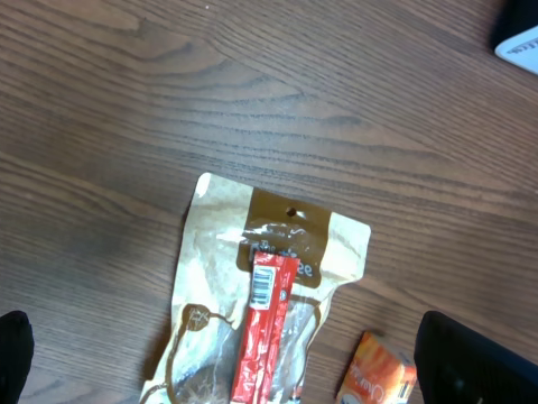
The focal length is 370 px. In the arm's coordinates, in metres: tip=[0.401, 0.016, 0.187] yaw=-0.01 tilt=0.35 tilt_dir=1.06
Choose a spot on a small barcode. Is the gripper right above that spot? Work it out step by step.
Small barcode: at (262, 281)
Spot straight below the gripper: (174, 209)
Offset right in the image ≈ 0.060 m
Offset up in the image ≈ -0.047 m
Image right, in the arm's axes = (cos(yaw), sin(yaw)) = (cos(-0.01), sin(-0.01)) = (1.000, -0.010)
Image up, in the arm's axes = (-sin(yaw), cos(yaw)) = (0.010, 1.000)
Move = offset right * image right + offset up * image up = 0.060 * (1.000, -0.010) + (-0.047) * (0.010, 1.000) = (0.060, -0.048) m
Target = tip + move = (0.401, 0.016) + (0.060, -0.048) = (0.461, -0.032) m
Length of the move = sqrt(0.060^2 + (-0.048)^2) = 0.077 m
Lined up (within 0.02 m)? 0.077 >= 0.02, so no
